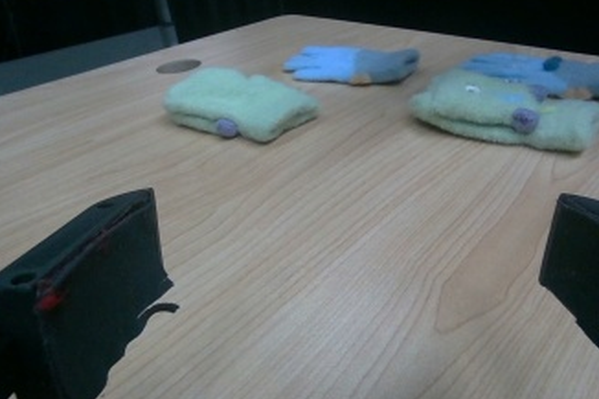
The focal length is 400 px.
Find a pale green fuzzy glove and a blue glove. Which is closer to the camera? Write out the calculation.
Pale green fuzzy glove: pixel (487, 109), depth ≈ 25.6 cm
Blue glove: pixel (355, 67), depth ≈ 36.9 cm
Compare the depths: 25.6 < 36.9
Answer: pale green fuzzy glove
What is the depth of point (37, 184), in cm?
25.7
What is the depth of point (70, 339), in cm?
6.3
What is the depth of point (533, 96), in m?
0.262
